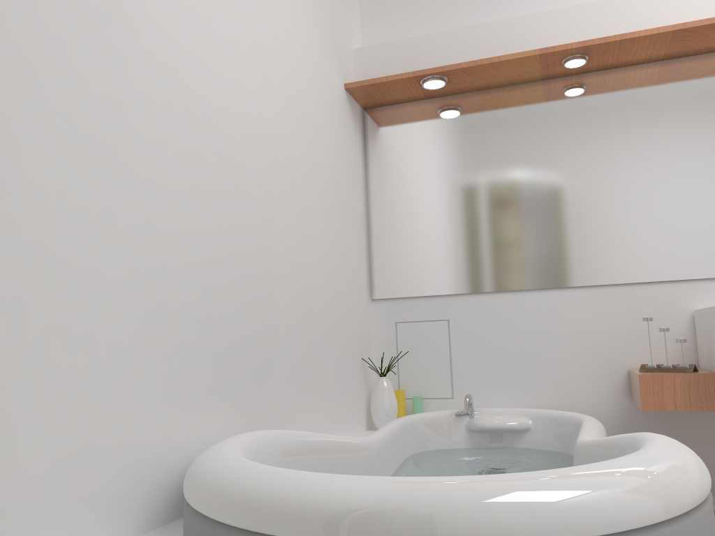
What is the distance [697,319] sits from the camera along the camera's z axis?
2.28 m

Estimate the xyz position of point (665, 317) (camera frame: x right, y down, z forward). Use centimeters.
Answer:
(119, 19, 239)

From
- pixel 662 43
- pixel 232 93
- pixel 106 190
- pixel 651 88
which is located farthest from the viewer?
pixel 651 88

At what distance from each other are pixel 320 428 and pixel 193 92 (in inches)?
46.2

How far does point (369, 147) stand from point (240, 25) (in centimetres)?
115

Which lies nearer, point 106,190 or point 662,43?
point 106,190

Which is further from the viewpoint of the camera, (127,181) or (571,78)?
(571,78)

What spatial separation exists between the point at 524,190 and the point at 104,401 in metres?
1.96

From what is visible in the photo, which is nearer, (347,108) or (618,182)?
(618,182)

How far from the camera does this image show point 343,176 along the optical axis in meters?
2.54

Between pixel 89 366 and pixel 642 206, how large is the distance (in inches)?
84.1

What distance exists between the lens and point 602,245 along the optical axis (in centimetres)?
248

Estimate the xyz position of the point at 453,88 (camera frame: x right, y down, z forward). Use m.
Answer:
(0.42, -0.78, 2.68)

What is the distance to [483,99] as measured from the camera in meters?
2.70

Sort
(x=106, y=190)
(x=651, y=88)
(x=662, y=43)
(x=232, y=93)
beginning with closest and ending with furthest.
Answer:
(x=106, y=190)
(x=232, y=93)
(x=662, y=43)
(x=651, y=88)

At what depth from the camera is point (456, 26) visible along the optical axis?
2.78 m

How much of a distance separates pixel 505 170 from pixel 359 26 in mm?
995

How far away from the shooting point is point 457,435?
243 cm

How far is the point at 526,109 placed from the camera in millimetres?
2638

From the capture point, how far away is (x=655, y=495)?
2.87ft

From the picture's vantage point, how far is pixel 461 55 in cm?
262

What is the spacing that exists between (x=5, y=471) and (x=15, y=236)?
0.36 m

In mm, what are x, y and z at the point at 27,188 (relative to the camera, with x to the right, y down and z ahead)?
(-541, -130, 1015)
